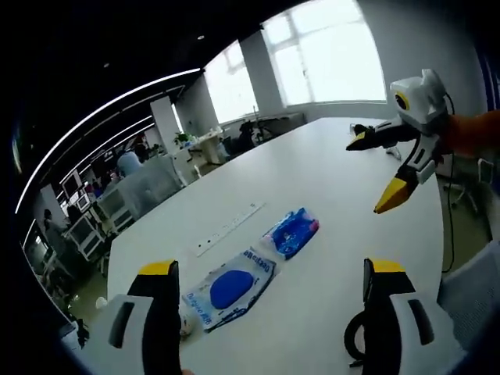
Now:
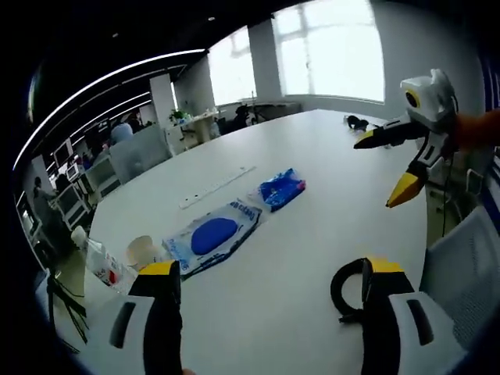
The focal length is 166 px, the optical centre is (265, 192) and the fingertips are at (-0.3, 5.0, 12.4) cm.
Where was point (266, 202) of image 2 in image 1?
[280, 251]
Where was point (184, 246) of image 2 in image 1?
[204, 300]
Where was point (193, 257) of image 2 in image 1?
[214, 311]
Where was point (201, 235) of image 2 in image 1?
[219, 288]
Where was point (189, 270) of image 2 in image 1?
[212, 324]
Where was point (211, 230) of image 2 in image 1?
[228, 284]
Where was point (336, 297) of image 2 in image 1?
[349, 345]
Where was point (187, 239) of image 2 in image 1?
[206, 293]
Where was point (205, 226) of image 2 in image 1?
[222, 279]
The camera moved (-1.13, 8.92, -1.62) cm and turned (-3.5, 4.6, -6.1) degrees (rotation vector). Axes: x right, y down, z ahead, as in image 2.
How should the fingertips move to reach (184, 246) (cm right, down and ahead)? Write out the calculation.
Match in image 1: (204, 300)
Lens distortion: too large to triangulate
Depth by eye ≈ 30.8 cm
Right of the camera ≈ -17.1 cm
Down from the camera ≈ 11.4 cm
Offset = (right, down, depth) − fingertips = (-17.1, 11.4, 30.8) − (-0.3, 5.0, 12.4) = (-16.8, 6.4, 18.4) cm
Between the fingers? no
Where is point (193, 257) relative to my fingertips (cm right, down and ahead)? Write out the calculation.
Match in image 1: (214, 311)
Lens distortion: too large to triangulate
Depth by eye ≈ 28.8 cm
Right of the camera ≈ -14.3 cm
Down from the camera ≈ 12.8 cm
Offset = (right, down, depth) − fingertips = (-14.3, 12.8, 28.8) − (-0.3, 5.0, 12.4) = (-14.0, 7.8, 16.4) cm
Between the fingers? no
